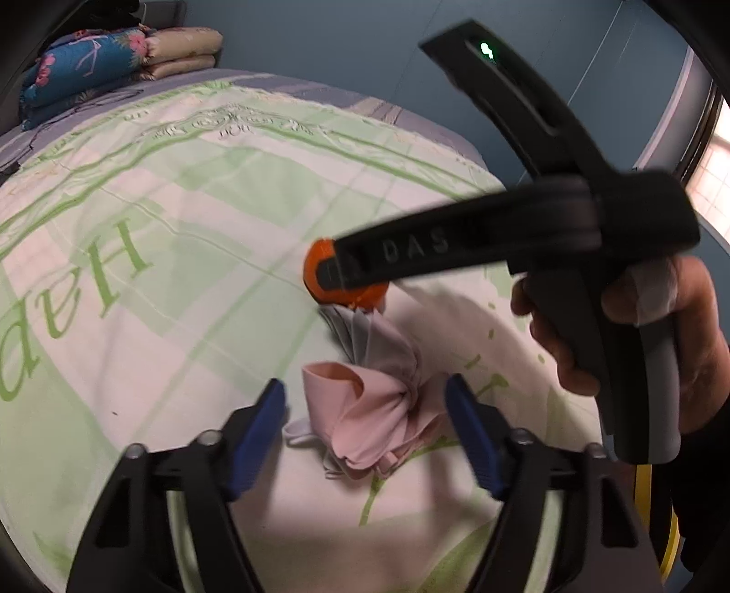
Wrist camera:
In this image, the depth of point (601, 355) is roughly 8.1 centimeters.
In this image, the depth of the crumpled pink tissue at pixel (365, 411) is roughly 9.6 centimeters.
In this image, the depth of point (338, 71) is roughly 112.9 centimeters.
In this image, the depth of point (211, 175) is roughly 23.9 centimeters.
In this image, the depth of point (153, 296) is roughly 13.4 centimeters.
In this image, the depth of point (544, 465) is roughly 5.8 centimeters.
